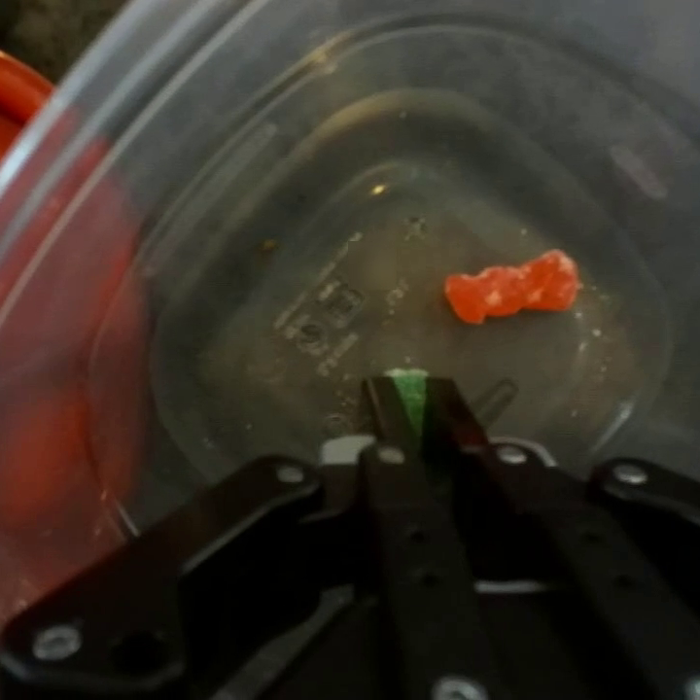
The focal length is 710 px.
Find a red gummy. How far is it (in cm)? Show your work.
Position in the image: (510, 288)
Edge pixels: (450, 306), (578, 275)
Apparent span = √((578 − 450)² + (306 − 275)²) = 132 px
Physical span ≈ 3.0 cm
Distance = focal length × physical span ÷ apparent span = 710 × 3.0 ÷ 132 = 16.1 cm
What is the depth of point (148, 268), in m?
0.16
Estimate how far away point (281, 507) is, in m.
0.11
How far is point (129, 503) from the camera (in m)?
0.17
